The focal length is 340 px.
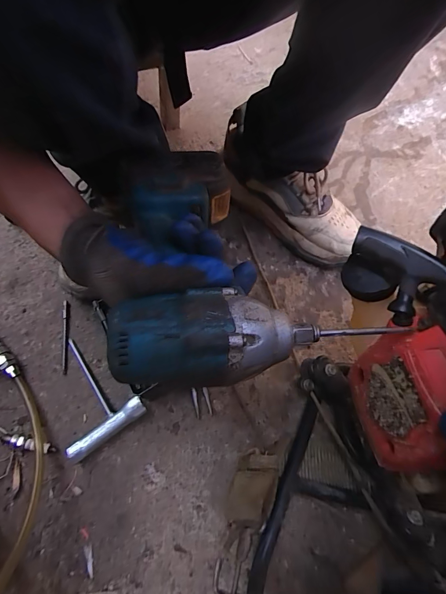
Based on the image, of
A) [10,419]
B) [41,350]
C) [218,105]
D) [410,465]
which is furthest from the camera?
[218,105]

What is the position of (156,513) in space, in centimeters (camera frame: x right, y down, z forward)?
(-7.0, 22.3, 36.3)

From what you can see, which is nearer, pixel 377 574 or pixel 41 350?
pixel 377 574

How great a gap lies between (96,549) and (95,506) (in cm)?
3.6

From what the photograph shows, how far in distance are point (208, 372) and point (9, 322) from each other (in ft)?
1.19

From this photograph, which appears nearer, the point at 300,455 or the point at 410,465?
the point at 410,465

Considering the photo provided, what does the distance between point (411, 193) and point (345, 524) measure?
0.56 meters

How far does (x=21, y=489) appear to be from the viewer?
357 mm

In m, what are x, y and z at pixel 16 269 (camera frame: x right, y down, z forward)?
(-0.306, -0.042, 0.482)

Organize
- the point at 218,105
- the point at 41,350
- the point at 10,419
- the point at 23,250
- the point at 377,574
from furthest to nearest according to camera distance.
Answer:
the point at 218,105, the point at 23,250, the point at 41,350, the point at 10,419, the point at 377,574

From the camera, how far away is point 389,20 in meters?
0.27

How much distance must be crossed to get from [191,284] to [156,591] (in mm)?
303

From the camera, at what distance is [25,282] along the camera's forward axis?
1.555 feet

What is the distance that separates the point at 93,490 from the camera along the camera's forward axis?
0.37 metres

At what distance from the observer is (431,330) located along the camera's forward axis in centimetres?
25.5

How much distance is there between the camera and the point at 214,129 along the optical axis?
0.67m

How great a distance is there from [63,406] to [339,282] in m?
0.41

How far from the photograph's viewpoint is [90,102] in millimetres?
214

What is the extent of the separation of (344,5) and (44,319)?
478 mm

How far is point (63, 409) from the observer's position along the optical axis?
0.40 metres

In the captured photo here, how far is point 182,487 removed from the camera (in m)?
0.38

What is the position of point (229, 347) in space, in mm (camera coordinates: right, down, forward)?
(3, 30, 212)

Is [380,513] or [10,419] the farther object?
[10,419]
